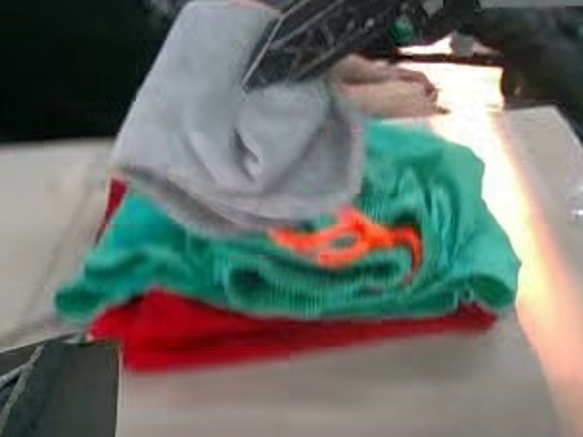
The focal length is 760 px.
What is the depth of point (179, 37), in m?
0.302
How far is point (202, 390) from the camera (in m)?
0.391
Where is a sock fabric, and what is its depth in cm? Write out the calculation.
Location: (163, 330)
Endpoints: (91, 331), (478, 331)
Size in pixels = 478 - 91 = 387 px
Actual size ≈ 21.2 cm
Depth = focal length × actual size / size in pixels = 760 × 21.2 / 387 = 41.6 cm
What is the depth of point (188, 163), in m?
0.293
